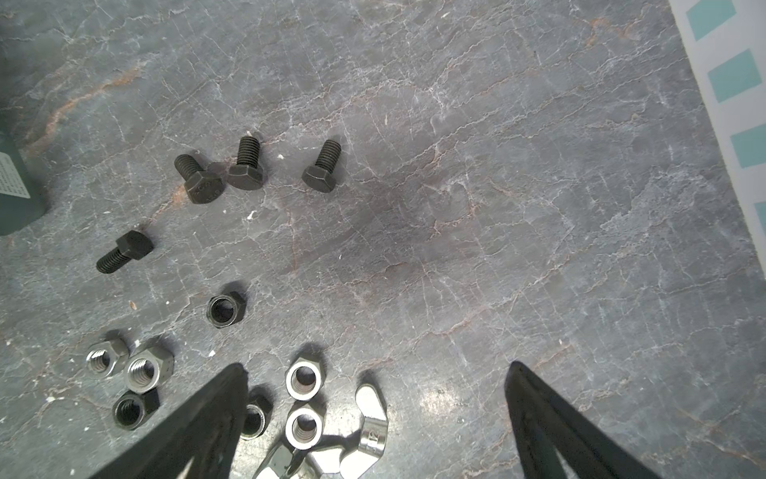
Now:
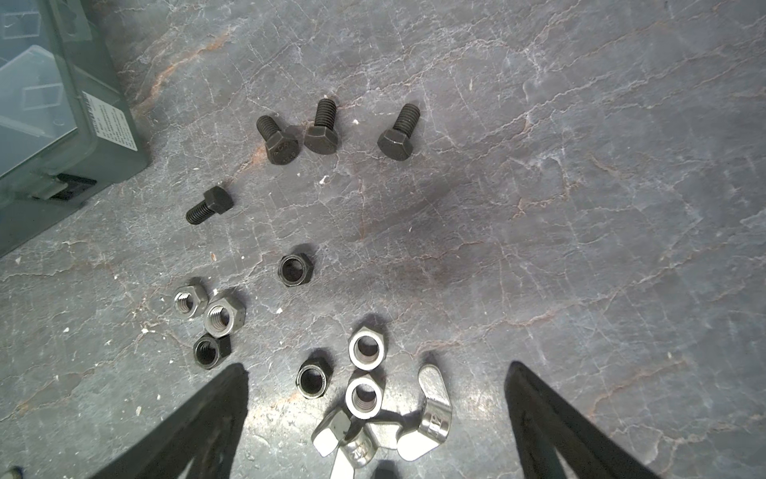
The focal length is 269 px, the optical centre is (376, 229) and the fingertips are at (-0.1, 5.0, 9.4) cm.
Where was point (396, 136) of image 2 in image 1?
[318, 172]
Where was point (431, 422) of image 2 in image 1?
[369, 439]
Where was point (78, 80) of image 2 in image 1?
out of view
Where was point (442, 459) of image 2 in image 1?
[384, 472]
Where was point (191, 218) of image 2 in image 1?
[102, 267]
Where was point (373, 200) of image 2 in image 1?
[303, 232]
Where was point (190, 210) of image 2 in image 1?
[101, 259]
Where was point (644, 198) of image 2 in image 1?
[532, 213]
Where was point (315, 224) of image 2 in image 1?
[245, 260]
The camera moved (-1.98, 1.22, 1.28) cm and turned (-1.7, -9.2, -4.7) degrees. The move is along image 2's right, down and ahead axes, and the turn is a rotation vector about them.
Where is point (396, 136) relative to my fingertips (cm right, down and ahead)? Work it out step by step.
In image 1: (318, 172)
Lens distortion: small
Corrected for the turn = (318, 172) rotated by (1.7, 9.2, 4.7) degrees = (367, 162)
Shift in x = 367 - 396 = -29 px
Pixels from centre = 367 - 376 = -9 px
Depth = (focal length × move right - pixels from centre × move ahead) / shift = (269 × (-1.98) - (-9) × 1.28) / (-29) = (-532.62 - (-11.52)) / (-29) = -521.1 / (-29) = 18.0 cm
Right of the camera ≈ 1.4 cm
Down from the camera ≈ -5.8 cm
From the fingertips = (right, down, depth) - fingertips = (1.4, -5.8, 18.0) - (-0.1, 5.0, 9.4) = (1.5, -10.8, 8.6) cm
If I closed now, would that point be between the fingertips? no
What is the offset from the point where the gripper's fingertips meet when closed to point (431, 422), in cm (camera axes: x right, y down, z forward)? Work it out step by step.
In image 1: (369, 439)
Lens distortion: small
Corrected for the turn = (369, 439) rotated by (1.7, 9.2, 4.7) degrees = (395, 428)
Shift in x = 395 - 431 = -36 px
Pixels from centre = 395 - 376 = 19 px
Depth = (focal length × move right - pixels from centre × move ahead) / shift = (269 × (-1.98) - 19 × 1.28) / (-36) = (-532.62 - 24.32) / (-36) = -556.94 / (-36) = 15.5 cm
Right of the camera ≈ 3.2 cm
Down from the camera ≈ 10.5 cm
From the fingertips = (right, down, depth) - fingertips = (3.2, 10.5, 15.5) - (-0.1, 5.0, 9.4) = (3.3, 5.5, 6.1) cm
If I closed now, would that point be between the fingertips? no
